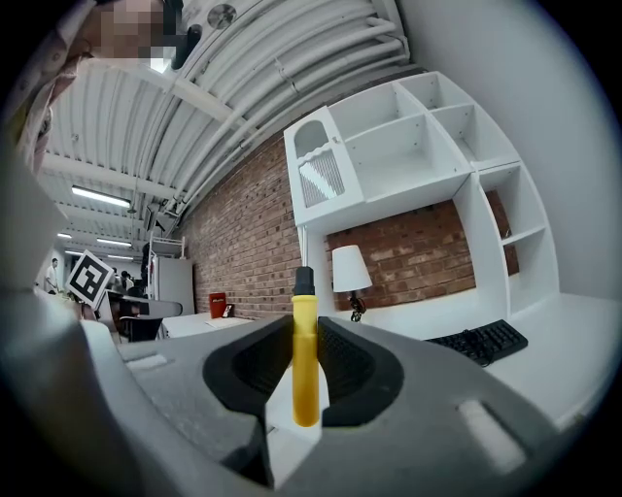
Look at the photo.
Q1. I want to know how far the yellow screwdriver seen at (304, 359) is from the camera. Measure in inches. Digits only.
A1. 3.8

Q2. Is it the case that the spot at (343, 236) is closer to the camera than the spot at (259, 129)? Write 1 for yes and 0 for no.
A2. 1

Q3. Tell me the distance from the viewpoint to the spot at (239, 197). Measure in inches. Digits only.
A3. 57.6

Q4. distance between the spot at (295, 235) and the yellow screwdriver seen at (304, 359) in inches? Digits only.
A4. 37.2

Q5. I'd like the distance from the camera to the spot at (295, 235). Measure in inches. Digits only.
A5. 40.3

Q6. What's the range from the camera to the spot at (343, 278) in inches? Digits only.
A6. 21.6

